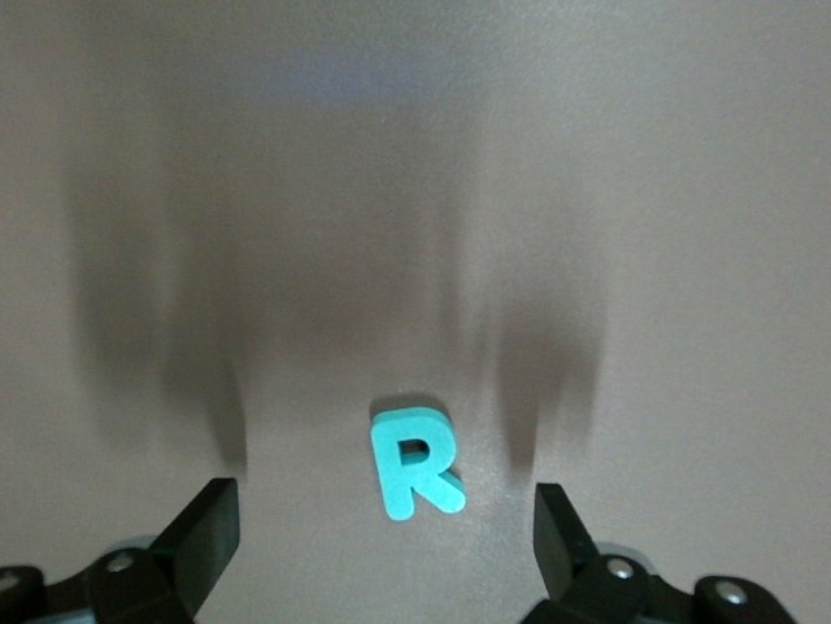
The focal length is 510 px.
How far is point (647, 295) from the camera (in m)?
0.151
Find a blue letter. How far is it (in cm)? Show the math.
Location: (420, 471)
Endpoints: (408, 408), (423, 497)
Size in the image = √((423 - 408)² + (497 - 408)²) = 90 px
True size ≈ 2.8 cm
Distance = focal length · true size / size in the image = 510 · 2.8 / 90 = 15.9 cm
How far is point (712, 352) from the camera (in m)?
0.154
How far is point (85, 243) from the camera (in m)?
0.148
